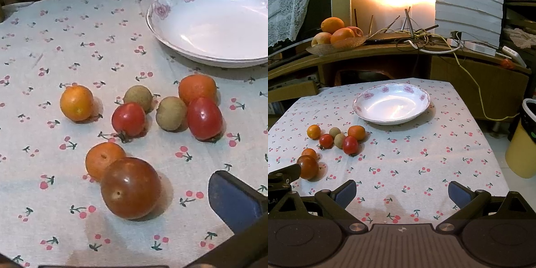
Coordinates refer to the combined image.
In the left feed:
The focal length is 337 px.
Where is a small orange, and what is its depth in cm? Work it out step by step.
Position in the image: (104, 159)
Opposite edges: (86, 172), (117, 144)
Apparent size = sqrt((117 - 86)^2 + (172 - 144)^2) = 42 px
Actual size ≈ 3.0 cm
Distance from the camera = focal length * actual size / apparent size = 337 * 3.0 / 42 = 24.1 cm
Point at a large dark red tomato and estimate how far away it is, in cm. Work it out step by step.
Position in the image: (130, 188)
Opposite edges: (103, 199), (159, 177)
Apparent size = sqrt((159 - 103)^2 + (199 - 177)^2) = 60 px
Actual size ≈ 3.9 cm
Distance from the camera = focal length * actual size / apparent size = 337 * 3.9 / 60 = 21.9 cm
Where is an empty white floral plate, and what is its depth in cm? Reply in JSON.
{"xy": [225, 22], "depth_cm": 38.5}
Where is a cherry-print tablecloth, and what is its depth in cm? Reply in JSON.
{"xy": [9, 97], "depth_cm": 34.8}
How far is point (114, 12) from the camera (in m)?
0.456
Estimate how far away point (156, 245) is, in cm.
20.4
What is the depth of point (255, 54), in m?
0.331
